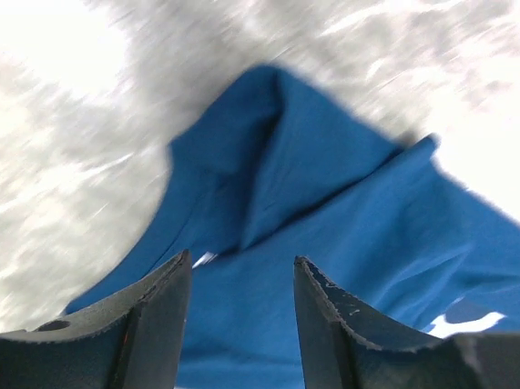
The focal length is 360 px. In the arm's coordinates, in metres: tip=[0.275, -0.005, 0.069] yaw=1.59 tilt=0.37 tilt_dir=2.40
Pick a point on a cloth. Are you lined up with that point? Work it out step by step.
Cloth: pixel (280, 177)
Going straight down, the gripper lands at: (218, 192)
Gap right in the picture: about 0.033 m
Gap up in the picture: about 0.008 m
Picture right, in the arm's axes = (cos(yaw), sin(yaw)) = (cos(1.59), sin(1.59)) = (-0.019, 1.000)
Picture up, in the arm's axes = (-sin(yaw), cos(yaw)) = (-1.000, -0.019)
Move = gap right * picture right + gap up * picture up = 0.033 * (-0.019, 1.000) + 0.008 * (-1.000, -0.019) = (-0.009, 0.033) m
New position = tip + move = (0.275, -0.005) + (-0.009, 0.033) = (0.266, 0.028) m
Length of the move = sqrt((-0.009)^2 + 0.033^2) = 0.034 m
Lined up (within 0.02 m)? 0.034 >= 0.02, so no
